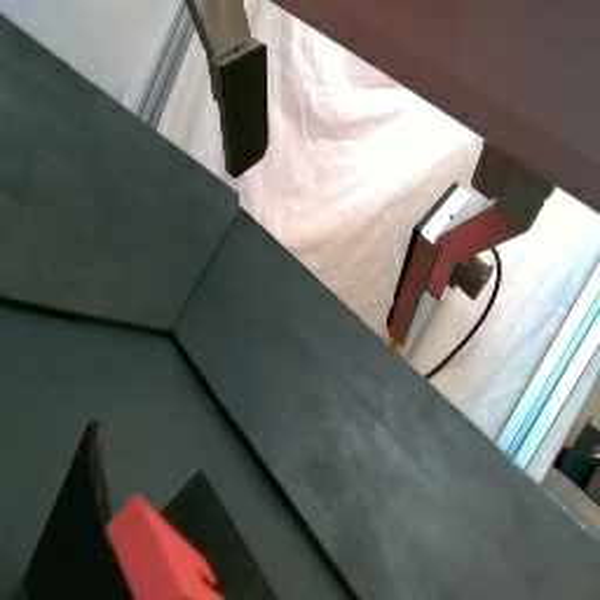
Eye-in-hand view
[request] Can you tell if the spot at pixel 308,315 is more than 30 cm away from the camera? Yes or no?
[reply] Yes
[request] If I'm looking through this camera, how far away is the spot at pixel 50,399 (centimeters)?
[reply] Approx. 28.1 cm
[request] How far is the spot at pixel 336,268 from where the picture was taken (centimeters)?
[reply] Approx. 59.9 cm
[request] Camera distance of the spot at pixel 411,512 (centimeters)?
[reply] Approx. 36.0 cm
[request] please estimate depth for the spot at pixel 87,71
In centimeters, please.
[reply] Approx. 85.0 cm
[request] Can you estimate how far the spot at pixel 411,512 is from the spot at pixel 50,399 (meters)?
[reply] Approx. 0.329 m
